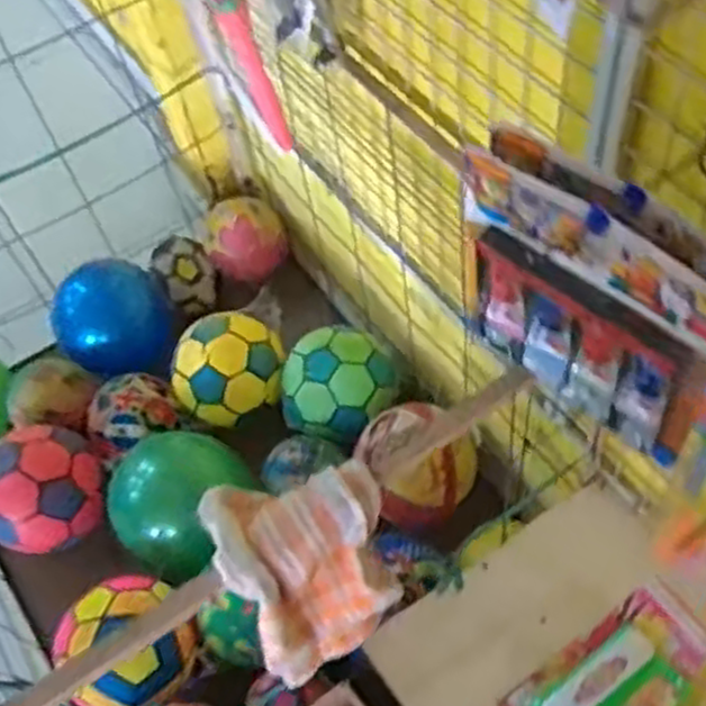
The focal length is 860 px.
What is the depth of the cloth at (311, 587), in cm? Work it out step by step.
Edges: (256, 490), (298, 687)
Real size ≈ 18.9 cm
Size in pixels = √((298 - 256)² + (687 - 490)²) = 201 px
Distance from the camera = focal length · real size / size in pixels = 860 · 18.9 / 201 = 80.9 cm
